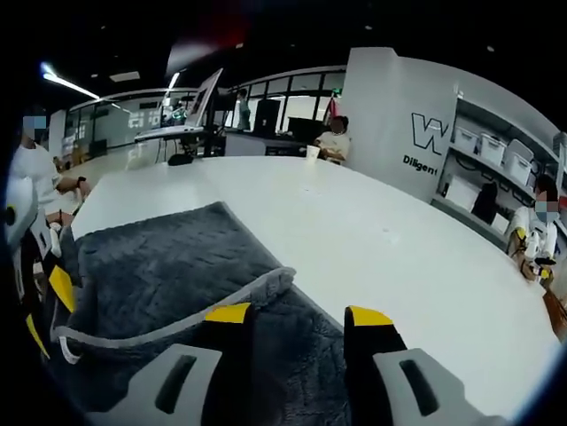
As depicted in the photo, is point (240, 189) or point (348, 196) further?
point (348, 196)

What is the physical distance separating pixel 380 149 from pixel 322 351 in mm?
2768

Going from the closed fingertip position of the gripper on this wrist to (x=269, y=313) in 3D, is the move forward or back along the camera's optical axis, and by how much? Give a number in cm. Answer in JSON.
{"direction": "forward", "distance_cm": 2.6}

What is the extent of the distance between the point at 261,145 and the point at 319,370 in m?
2.47

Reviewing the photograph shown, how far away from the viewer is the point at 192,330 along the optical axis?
0.362 ft

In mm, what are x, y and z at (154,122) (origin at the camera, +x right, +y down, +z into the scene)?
(-4080, -2920, 3772)

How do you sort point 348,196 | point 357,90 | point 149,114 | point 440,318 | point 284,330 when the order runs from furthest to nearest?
1. point 149,114
2. point 357,90
3. point 348,196
4. point 440,318
5. point 284,330

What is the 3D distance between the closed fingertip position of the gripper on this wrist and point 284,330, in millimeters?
44

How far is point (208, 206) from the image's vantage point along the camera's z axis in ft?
0.96

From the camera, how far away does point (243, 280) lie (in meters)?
0.18

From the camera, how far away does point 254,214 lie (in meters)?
0.33

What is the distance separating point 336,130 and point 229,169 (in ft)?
6.96

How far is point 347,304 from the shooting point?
18.2 centimetres

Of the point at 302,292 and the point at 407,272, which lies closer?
the point at 302,292

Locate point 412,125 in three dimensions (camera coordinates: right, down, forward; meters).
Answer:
(1.623, -1.308, 1.928)

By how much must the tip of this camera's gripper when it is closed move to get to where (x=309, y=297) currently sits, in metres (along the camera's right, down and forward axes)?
(0.006, 0.024, 0.056)

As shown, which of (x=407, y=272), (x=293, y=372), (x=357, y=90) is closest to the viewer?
(x=293, y=372)

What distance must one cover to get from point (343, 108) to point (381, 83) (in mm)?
765

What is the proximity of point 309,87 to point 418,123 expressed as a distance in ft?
9.05

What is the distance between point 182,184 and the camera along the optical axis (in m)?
0.40

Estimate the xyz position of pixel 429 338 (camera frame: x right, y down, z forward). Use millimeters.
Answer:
(153, 132, 137)

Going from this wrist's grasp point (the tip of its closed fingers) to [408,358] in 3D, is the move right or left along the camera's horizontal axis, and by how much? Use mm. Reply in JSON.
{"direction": "right", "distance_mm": 32}

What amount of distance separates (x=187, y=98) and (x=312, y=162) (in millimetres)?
6007

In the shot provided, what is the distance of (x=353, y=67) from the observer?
2094mm

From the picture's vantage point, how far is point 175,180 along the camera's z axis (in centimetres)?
41.7

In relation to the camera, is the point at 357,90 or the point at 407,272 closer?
the point at 407,272

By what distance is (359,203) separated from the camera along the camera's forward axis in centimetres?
48.8
